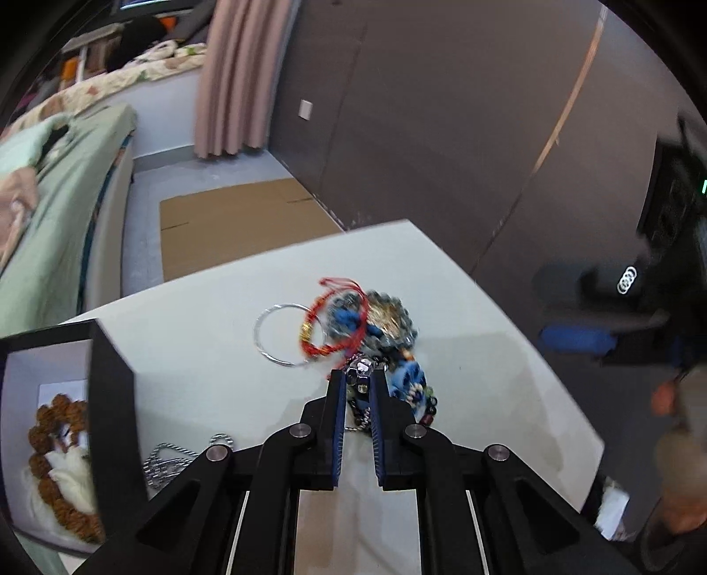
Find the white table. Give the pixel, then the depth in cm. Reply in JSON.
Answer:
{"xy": [486, 398], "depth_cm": 19.3}

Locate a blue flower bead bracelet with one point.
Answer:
[408,385]

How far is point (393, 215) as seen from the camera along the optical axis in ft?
2.705

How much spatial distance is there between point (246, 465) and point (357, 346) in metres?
0.118

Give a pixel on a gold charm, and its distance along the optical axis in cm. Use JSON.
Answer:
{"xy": [391, 316], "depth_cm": 20.5}

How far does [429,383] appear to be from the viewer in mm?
191

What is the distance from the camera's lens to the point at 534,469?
6.19 inches

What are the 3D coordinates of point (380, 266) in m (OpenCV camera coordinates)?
(0.024, -0.039, 0.257)

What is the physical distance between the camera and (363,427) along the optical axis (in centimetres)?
15.5

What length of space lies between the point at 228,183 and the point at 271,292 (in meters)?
1.202

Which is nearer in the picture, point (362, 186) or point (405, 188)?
point (405, 188)

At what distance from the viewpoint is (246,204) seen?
102.6 cm

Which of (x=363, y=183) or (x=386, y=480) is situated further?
(x=363, y=183)

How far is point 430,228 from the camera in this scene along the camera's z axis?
724mm

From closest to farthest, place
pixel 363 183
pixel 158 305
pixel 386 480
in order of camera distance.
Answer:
pixel 386 480 < pixel 158 305 < pixel 363 183

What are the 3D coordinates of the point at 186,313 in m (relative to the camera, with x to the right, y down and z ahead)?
(-0.124, 0.004, 0.172)

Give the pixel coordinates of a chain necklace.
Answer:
[172,460]

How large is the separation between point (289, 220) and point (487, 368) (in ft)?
3.197

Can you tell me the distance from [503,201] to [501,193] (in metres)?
0.017

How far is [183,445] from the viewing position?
11.9 cm

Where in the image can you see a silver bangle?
[283,333]

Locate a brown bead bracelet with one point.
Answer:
[44, 442]

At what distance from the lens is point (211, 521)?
0.138ft
